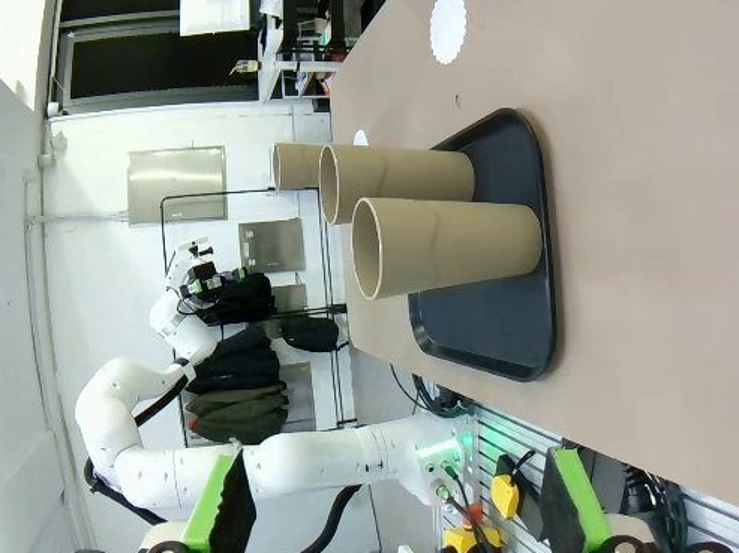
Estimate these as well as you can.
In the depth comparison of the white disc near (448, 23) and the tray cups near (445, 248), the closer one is the tray cups.
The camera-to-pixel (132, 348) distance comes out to 3856 millimetres.
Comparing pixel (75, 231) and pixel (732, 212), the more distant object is pixel (75, 231).
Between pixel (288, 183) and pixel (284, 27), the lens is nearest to pixel (288, 183).
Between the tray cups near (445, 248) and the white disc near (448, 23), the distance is 330 millimetres.
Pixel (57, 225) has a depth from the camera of 3679 millimetres.
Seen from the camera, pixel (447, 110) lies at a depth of 641 millimetres.
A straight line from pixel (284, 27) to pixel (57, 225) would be 2258 millimetres long.
